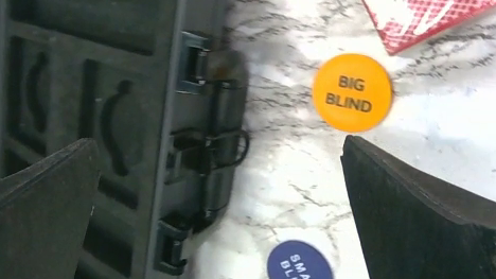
Operator: If I'm looking through this camera, how far away is the blue disc @ column 300, row 274 in cm? A rough figure will do. Just the number.
Robot: 29
Operator: find the forward offset of the yellow disc @ column 352, row 84 from the fingertips along the gripper's axis
(Unit: cm) A rough figure will do. Just the number.
Robot: 9
Operator: left or right to line up w/ the black case @ column 109, row 54?
Robot: left
Operator: For alignment with the blue disc @ column 300, row 274, would you move the gripper left or right?
Robot: right
Operator: side-to-side offset of the yellow disc @ column 352, row 84 from fingertips
(Unit: cm) A rough figure will do. Just the number. Count right as positive.
Robot: +8
